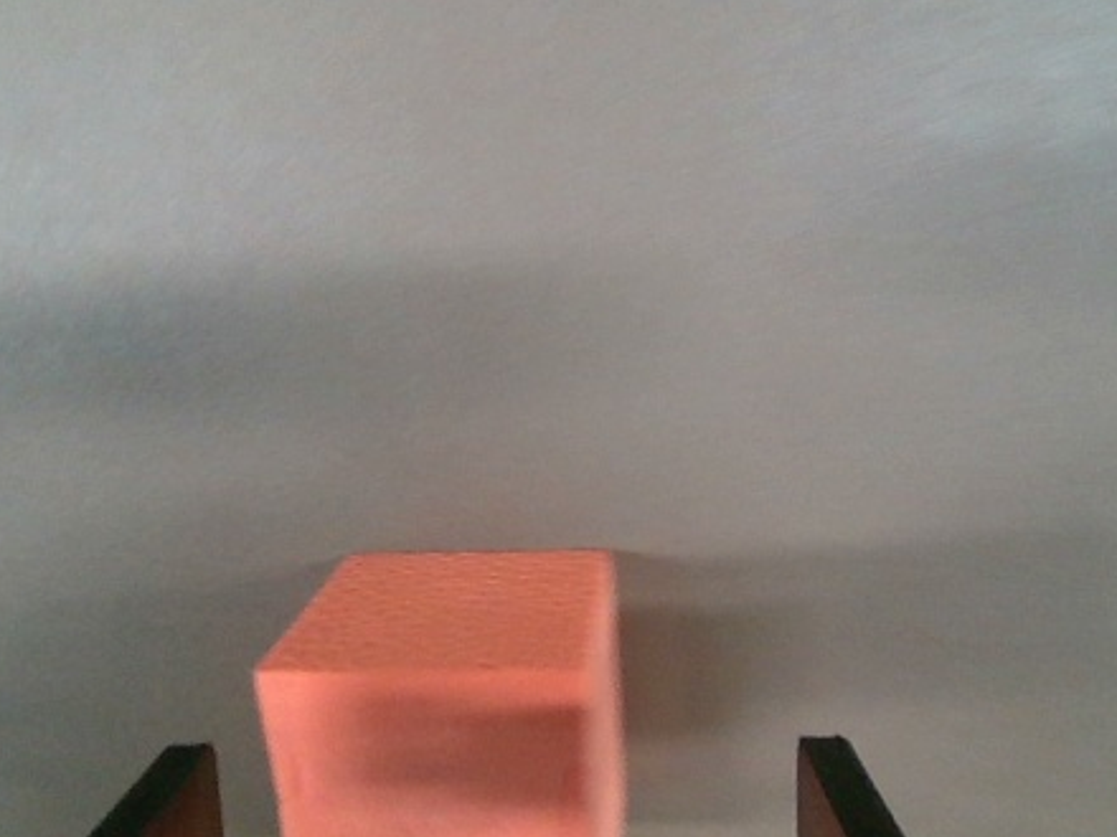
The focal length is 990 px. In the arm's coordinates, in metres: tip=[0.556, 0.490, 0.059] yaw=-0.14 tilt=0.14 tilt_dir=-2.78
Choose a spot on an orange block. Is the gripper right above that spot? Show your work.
Orange block: pixel (445, 762)
Going straight down, the gripper lands at: (510, 754)
Error right in the picture ≈ -0.008 m
Error up in the picture ≈ 0.003 m
Picture right, in the arm's axes = (cos(yaw), sin(yaw)) = (cos(-0.14), sin(-0.14)) = (0.990, -0.140)
Picture up, in the arm's axes = (-sin(yaw), cos(yaw)) = (0.140, 0.990)
Move = error right × picture right + error up × picture up = -0.008 × (0.990, -0.140) + 0.003 × (0.140, 0.990) = (-0.007, 0.004) m
New position = tip + move = (0.556, 0.490) + (-0.007, 0.004) = (0.549, 0.494) m
Distance to move = √((-0.007)² + 0.004²) = 0.008 m
Lined up (within 0.02 m)? 0.008 < 0.02, so yes
